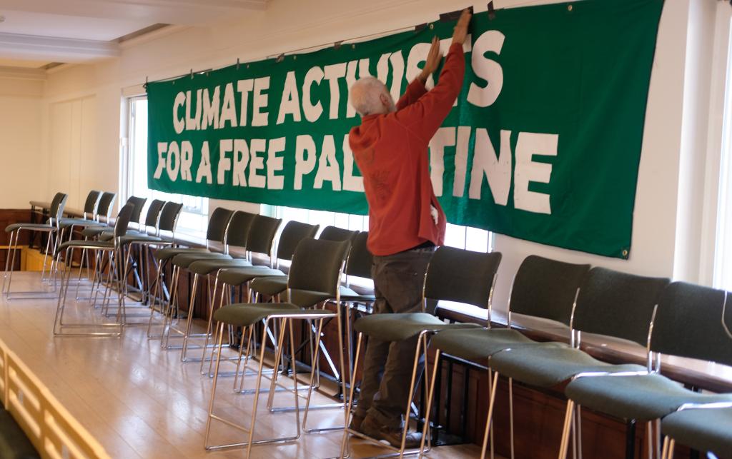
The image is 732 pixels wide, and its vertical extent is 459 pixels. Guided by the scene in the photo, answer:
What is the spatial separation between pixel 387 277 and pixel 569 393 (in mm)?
1582

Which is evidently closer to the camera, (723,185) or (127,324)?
(723,185)

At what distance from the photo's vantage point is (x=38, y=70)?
12984 mm

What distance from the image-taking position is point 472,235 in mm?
4871

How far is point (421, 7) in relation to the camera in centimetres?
493

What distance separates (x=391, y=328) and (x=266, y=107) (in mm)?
3473

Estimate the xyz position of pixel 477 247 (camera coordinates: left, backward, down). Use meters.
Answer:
(-0.65, -4.82, 0.10)

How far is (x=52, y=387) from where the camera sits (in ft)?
16.4

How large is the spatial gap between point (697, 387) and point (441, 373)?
5.02 feet

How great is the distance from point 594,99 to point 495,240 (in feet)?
3.40

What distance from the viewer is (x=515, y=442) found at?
4.05m

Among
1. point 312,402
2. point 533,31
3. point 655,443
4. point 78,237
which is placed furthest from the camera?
point 78,237

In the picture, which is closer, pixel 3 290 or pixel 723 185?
pixel 723 185

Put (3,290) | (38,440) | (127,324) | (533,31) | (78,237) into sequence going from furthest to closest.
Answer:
(78,237), (3,290), (127,324), (533,31), (38,440)

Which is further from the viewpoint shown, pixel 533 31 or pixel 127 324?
pixel 127 324

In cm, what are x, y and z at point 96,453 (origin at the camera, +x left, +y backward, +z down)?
(58, -180, 49)

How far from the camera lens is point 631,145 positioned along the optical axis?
356 centimetres

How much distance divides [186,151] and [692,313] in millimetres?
6005

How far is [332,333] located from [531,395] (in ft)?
6.45

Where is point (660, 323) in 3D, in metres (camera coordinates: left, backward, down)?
(-1.09, -3.09, 0.35)

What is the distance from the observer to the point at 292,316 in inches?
153

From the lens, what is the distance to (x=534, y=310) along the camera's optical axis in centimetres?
373

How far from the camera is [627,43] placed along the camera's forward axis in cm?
357
